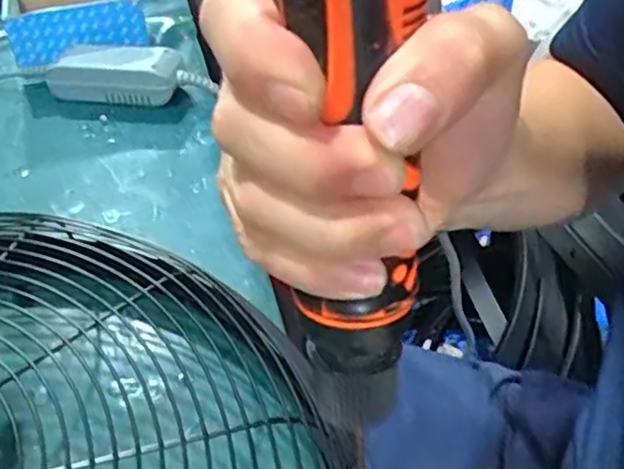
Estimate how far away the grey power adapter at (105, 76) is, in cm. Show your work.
Edges: (44, 76), (177, 79)
Actual size ~ 12.6 cm
Size in pixels = sqrt((177 - 44)**2 + (79 - 76)**2) = 133 px
Focal length ~ 650 px
Distance = focal length * actual size / size in pixels = 650 * 12.6 / 133 = 61.6 cm
